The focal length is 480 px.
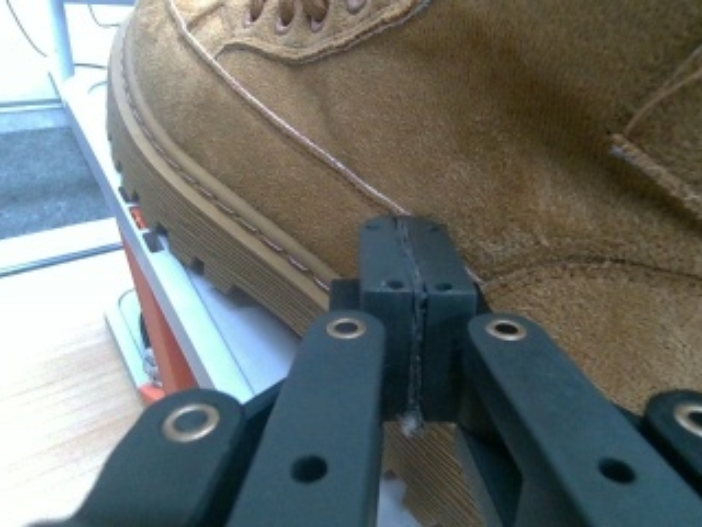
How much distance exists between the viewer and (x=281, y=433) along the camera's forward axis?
5.6 cm

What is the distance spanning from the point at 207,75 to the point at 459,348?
12.5cm

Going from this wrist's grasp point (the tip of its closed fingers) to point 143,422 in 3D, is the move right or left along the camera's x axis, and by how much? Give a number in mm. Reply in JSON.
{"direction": "left", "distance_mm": 35}

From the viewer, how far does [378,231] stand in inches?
4.27

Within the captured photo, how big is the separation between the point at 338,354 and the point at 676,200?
7.8 cm

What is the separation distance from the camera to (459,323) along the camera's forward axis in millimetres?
84

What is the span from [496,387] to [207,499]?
0.127 feet

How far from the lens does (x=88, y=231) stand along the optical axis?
1.142 meters

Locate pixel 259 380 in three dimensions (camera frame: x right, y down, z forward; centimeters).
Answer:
(-2.6, 3.4, 13.8)

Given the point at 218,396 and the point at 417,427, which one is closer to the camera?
the point at 218,396

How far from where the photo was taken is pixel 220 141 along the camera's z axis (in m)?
0.155

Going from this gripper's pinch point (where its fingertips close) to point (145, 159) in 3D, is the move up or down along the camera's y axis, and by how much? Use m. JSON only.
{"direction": "up", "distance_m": 0.030}

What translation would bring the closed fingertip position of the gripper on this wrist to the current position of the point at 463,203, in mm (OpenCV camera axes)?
(21, -11, 15)

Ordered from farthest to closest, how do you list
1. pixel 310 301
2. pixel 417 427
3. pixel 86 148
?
pixel 86 148, pixel 310 301, pixel 417 427

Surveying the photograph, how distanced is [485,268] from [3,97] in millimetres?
1670

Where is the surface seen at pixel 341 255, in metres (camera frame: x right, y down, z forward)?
(-0.003, -0.002, 0.133)

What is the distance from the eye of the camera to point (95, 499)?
50 millimetres

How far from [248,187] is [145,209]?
0.141 feet

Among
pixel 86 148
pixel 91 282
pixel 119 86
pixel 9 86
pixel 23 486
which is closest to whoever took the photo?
pixel 119 86

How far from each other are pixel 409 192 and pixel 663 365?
0.074 metres

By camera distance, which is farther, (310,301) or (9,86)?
(9,86)

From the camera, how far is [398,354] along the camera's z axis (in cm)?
8.6

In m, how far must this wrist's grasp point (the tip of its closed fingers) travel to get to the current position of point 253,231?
0.057

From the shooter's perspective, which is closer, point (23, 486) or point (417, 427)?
point (417, 427)

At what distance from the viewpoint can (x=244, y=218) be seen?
151 millimetres

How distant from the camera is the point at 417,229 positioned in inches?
4.38

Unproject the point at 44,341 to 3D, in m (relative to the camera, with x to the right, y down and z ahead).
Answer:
(-0.195, 0.050, 0.309)
